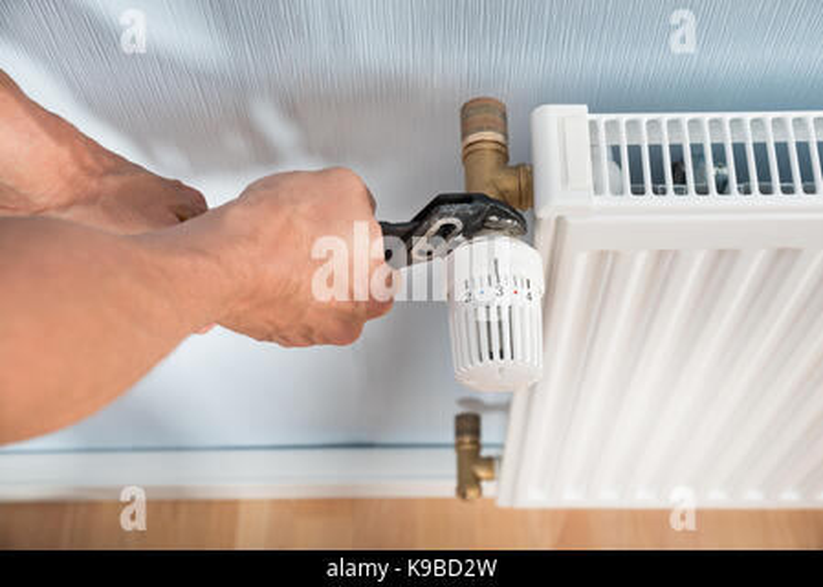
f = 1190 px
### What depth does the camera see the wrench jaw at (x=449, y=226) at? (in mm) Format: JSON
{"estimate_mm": 613}

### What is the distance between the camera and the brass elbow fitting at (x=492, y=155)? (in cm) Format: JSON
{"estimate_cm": 63.2}

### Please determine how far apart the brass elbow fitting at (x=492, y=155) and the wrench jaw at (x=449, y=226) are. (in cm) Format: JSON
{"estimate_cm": 4.9}

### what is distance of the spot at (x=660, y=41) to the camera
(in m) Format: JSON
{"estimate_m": 0.620}

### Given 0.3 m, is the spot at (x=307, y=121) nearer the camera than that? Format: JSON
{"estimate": false}

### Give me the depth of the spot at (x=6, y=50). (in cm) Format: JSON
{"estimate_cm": 63.9}

